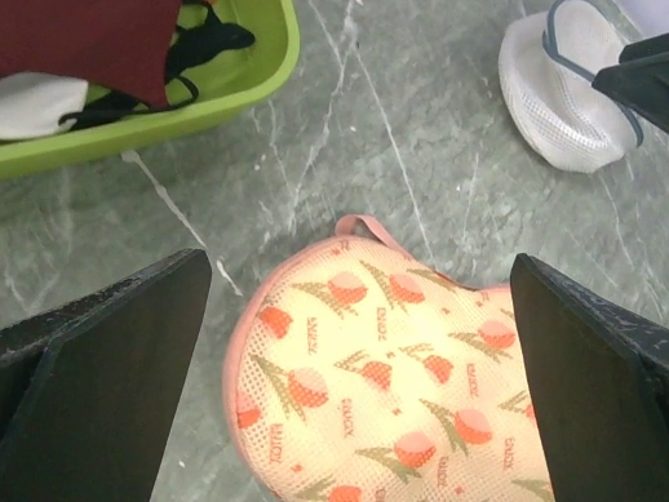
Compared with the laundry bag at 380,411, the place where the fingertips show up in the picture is higher.
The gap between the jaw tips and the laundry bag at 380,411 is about 237 mm.
